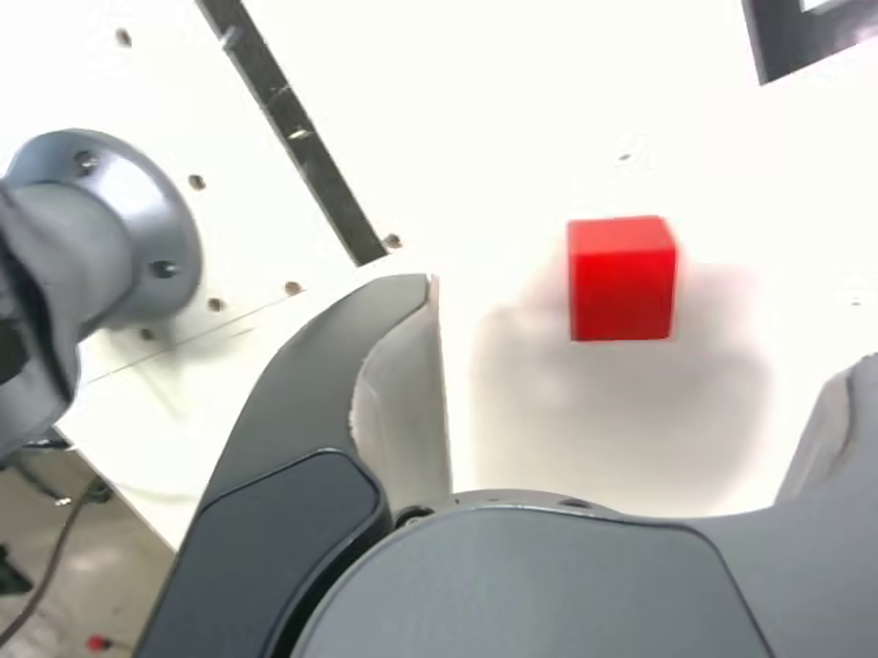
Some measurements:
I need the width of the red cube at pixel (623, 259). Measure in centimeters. About 4 cm.
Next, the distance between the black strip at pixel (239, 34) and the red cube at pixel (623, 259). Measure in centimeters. I'd say 19 cm.
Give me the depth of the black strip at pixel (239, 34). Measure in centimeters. It's about 23 cm away.
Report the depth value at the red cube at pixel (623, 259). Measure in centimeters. Estimated at 20 cm.
